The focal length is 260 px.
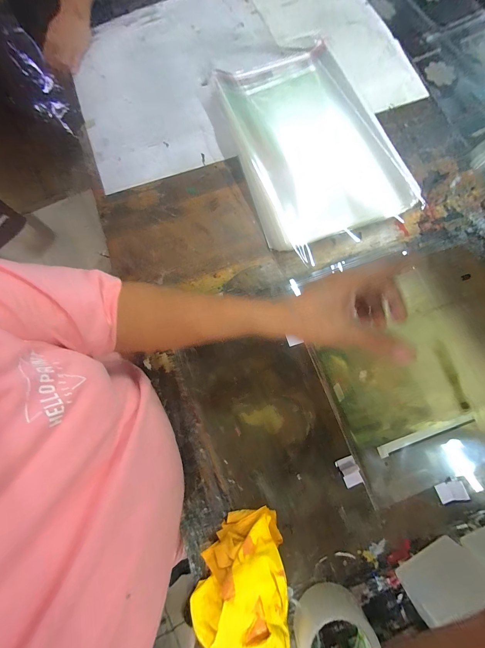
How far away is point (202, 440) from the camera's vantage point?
407 millimetres

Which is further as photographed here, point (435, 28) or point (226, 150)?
point (435, 28)

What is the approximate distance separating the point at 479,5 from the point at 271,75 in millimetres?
1394

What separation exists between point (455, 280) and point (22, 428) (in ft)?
2.074

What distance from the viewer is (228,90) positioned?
1.677ft

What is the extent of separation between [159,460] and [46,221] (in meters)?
1.684

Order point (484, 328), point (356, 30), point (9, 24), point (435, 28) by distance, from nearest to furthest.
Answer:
point (484, 328)
point (356, 30)
point (9, 24)
point (435, 28)

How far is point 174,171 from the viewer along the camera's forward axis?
52.1 cm

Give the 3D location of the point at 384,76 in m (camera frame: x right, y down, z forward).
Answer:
(0.308, -0.537, 0.565)

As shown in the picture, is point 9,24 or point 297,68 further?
point 9,24

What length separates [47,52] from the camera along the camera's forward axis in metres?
0.583

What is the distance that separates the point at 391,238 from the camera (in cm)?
49.1

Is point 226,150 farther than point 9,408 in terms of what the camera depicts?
Yes

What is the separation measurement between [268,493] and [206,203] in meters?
0.518

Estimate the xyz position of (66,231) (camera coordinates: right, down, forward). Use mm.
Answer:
(-1021, -538, 1506)

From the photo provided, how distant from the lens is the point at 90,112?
21.52 inches

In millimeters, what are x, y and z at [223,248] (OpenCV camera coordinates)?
(-36, -142, 486)

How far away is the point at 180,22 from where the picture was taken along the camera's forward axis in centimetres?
60.5

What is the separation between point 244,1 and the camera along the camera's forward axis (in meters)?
0.613

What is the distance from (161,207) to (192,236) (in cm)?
8.9

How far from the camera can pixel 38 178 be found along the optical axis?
1368 millimetres

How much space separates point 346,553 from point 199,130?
788 millimetres

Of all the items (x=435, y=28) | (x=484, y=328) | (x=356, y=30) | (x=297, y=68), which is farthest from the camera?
(x=435, y=28)
